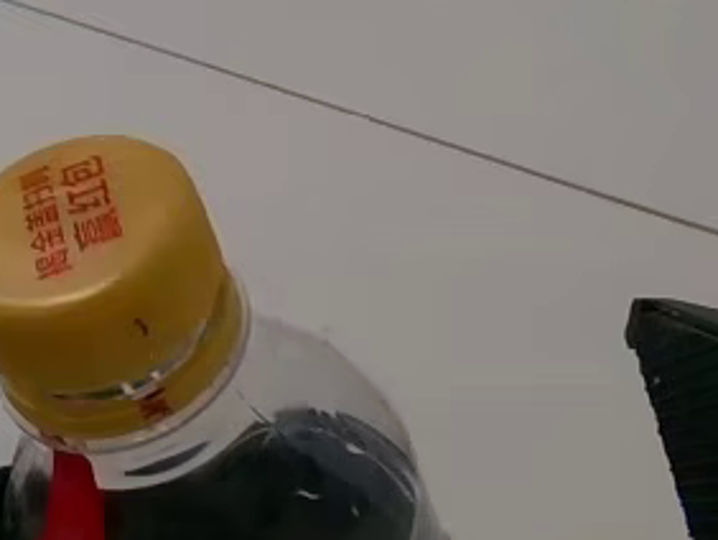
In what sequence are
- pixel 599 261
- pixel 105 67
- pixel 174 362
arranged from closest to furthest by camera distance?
pixel 174 362
pixel 599 261
pixel 105 67

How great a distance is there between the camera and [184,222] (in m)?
0.10

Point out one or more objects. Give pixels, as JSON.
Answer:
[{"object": "squat clear plastic bottle", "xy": [207, 505]}]

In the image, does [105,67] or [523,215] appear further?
[105,67]

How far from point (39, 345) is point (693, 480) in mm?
64

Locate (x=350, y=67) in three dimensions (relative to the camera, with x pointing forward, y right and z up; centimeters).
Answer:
(45.6, -0.5, 9.2)

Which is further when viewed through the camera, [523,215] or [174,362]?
[523,215]

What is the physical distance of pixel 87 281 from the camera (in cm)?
9.7

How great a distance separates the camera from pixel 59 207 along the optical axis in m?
0.10

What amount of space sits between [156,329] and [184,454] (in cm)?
2.4

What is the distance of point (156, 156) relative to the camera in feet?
0.36

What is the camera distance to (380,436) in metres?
0.15

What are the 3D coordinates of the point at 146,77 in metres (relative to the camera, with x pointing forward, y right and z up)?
(0.482, -0.105, 0.095)

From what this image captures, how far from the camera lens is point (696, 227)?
337mm

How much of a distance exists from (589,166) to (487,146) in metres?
0.04

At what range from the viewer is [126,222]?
10.2 centimetres

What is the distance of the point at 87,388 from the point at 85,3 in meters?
0.52

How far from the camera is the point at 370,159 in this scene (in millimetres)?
393
